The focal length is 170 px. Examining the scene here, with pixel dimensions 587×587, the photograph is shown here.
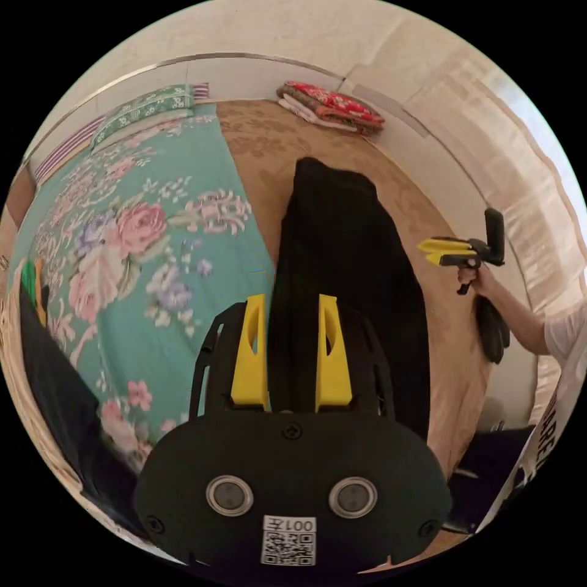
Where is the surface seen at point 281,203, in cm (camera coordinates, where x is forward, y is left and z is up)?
(40.1, 3.8, 24.3)

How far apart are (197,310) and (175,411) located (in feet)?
0.57

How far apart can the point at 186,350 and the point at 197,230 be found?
23.3cm

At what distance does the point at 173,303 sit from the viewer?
0.815 feet

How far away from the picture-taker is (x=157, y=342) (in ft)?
0.72

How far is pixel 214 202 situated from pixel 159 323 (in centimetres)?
28.8

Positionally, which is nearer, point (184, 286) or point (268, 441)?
point (268, 441)

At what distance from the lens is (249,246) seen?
32.7 cm

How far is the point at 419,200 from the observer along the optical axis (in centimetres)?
68.9

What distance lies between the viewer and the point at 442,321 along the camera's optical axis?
0.43 meters

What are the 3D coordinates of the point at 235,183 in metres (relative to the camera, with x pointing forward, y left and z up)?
(0.378, 0.162, 0.304)

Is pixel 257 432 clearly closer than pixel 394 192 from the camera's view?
Yes

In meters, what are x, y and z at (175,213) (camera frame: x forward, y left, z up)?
(0.300, 0.270, 0.192)

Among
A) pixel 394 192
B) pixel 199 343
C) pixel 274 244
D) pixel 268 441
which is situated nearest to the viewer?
pixel 268 441

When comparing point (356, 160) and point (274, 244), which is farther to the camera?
point (356, 160)

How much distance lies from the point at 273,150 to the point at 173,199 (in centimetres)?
42.0

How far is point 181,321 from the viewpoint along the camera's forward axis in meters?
0.24

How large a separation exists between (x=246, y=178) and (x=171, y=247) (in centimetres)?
28.4

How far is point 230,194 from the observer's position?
0.36 metres

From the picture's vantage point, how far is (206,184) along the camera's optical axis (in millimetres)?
349

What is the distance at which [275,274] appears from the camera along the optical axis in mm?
322

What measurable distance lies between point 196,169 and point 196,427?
0.58 m

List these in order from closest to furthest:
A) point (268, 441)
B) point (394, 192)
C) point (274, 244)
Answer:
1. point (268, 441)
2. point (274, 244)
3. point (394, 192)
